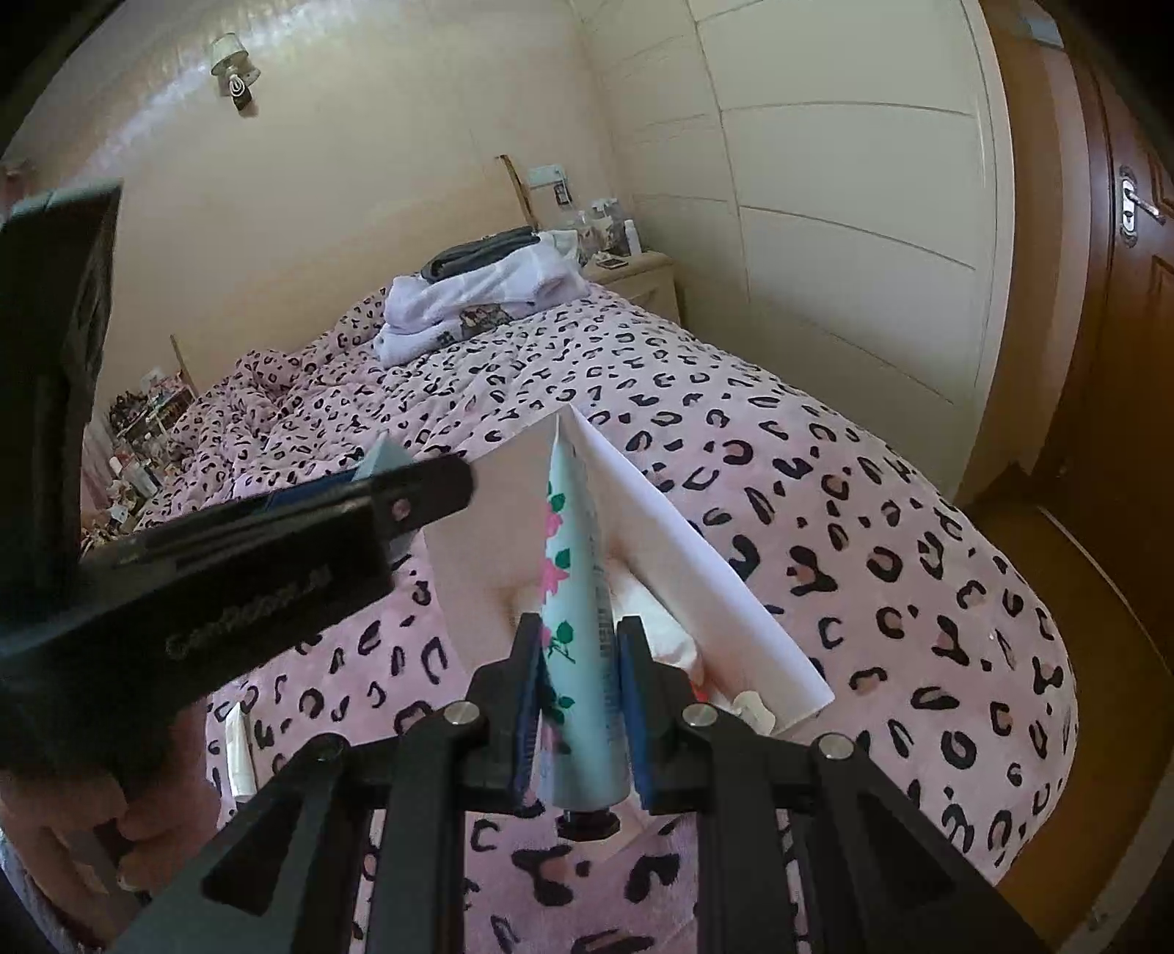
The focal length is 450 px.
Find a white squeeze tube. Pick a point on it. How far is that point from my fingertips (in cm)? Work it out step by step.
Where the fingertips would meet: pixel (581, 629), depth ≈ 12.9 cm
White squeeze tube: pixel (585, 776), depth ≈ 8.6 cm
Forward = object depth - fingertip depth = 8.6 - 12.9 = -4.3 cm
Right of the fingertips ≈ 0.1 cm
Down from the fingertips ≈ 2.3 cm
Total distance = √(forward² + right² + down²) = √((-4.3)² + 0.1² + 2.3²) = 4.9 cm
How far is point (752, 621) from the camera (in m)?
0.161
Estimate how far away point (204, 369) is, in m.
1.403
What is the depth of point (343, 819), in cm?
5.2
